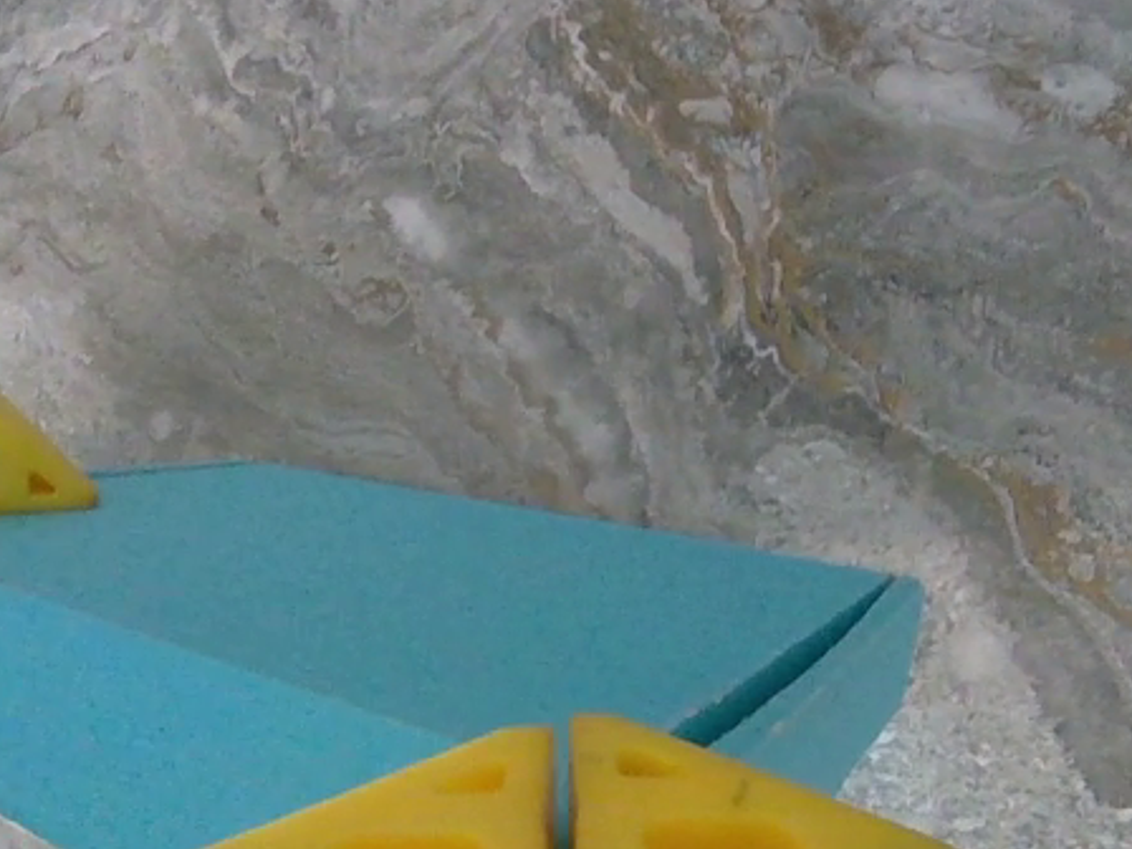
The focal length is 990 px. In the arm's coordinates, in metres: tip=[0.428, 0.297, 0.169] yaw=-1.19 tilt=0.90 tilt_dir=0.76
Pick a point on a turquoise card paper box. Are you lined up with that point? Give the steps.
Turquoise card paper box: pixel (147, 673)
Where the gripper would land if lowered straight down: (850, 769)
Offset right in the picture ~ -0.066 m
Offset up in the picture ~ 0.013 m
Picture right, in the arm's axes = (cos(yaw), sin(yaw)) = (cos(-1.19), sin(-1.19)) = (0.372, -0.928)
Picture up, in the arm's axes = (-sin(yaw), cos(yaw)) = (0.928, 0.372)
Move = offset right * picture right + offset up * picture up = -0.066 * (0.372, -0.928) + 0.013 * (0.928, 0.372) = (-0.012, 0.066) m
Goal = tip + move = (0.428, 0.297) + (-0.012, 0.066) = (0.416, 0.363) m
Distance to move = sqrt((-0.012)**2 + 0.066**2) = 0.067 m
Lined up (within 0.02 m)? 0.067 >= 0.02, so no
